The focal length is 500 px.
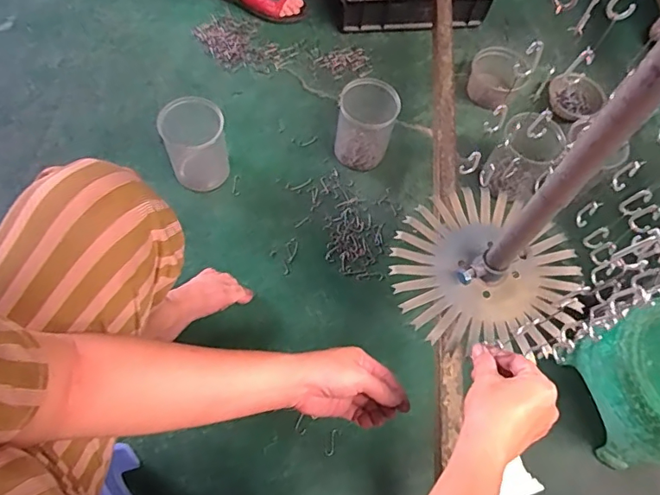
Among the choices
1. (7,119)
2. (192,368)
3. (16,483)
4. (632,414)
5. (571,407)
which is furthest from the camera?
(7,119)

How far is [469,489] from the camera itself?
0.36 m

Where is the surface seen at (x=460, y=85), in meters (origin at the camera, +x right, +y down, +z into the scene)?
(0.279, -0.349, 1.082)

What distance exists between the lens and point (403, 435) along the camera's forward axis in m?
0.75

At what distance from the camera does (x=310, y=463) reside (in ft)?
2.39

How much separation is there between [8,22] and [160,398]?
3.253ft

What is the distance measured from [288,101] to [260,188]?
0.21 metres

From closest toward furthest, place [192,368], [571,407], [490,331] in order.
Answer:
[192,368] → [490,331] → [571,407]

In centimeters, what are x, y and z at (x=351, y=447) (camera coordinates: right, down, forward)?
(3.2, 29.8, 74.3)

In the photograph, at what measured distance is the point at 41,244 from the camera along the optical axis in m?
0.40

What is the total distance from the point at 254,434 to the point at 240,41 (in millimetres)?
793

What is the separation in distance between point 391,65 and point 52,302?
881mm

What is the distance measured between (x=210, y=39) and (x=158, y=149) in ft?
0.98

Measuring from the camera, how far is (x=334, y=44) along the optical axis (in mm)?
1117

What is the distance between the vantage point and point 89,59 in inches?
39.47

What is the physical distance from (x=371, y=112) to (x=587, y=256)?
0.58m

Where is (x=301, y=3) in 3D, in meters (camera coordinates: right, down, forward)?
(-0.064, -0.537, 1.112)

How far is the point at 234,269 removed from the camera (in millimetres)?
844

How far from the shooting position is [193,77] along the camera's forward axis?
1023 mm

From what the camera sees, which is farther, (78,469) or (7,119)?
(7,119)

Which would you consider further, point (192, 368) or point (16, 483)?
point (192, 368)

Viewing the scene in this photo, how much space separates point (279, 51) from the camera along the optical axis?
106.4cm

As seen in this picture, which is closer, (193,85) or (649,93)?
(649,93)
